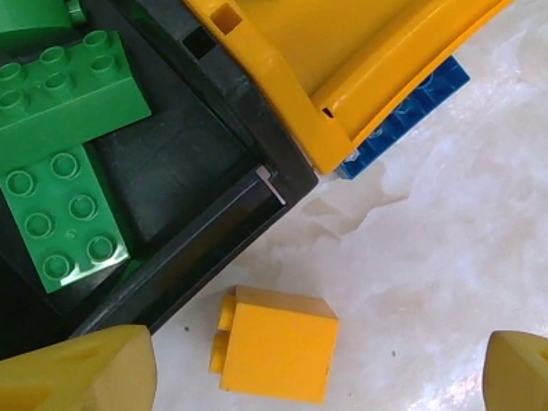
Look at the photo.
If a gripper meant to grasp the rightmost of the blue brick located at (405, 114) or the yellow brick located at (279, 342) in the image slipped onto the other one, which did it end up grasping?
the yellow brick
To make the blue brick located at (405, 114) bump the yellow brick located at (279, 342) by a sideways shove, should the shove go rightward or leftward, as the camera sees it?
leftward
